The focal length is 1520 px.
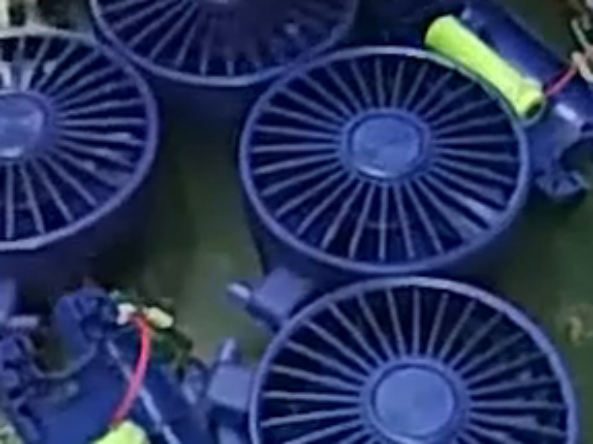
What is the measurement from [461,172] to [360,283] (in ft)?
0.17

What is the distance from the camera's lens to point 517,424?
403mm

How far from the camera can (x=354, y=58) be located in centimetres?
48.1

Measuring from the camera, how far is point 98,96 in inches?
18.76

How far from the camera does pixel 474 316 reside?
0.42 m

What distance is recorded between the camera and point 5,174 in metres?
0.46

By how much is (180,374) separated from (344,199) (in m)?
0.07

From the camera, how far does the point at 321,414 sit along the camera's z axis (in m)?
0.40

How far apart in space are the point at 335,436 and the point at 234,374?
4.4 cm

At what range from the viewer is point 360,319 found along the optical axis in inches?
16.81

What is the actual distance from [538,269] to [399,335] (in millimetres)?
77

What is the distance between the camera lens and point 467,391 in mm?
407

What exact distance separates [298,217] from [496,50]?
0.372ft

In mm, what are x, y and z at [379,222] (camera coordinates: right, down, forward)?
(25, 0, 457)

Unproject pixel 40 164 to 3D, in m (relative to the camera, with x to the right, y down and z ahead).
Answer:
(-0.077, -0.017, 0.463)

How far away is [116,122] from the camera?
471 millimetres

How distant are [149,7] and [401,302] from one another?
0.480ft

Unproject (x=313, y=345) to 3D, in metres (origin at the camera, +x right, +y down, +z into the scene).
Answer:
(0.005, 0.034, 0.421)
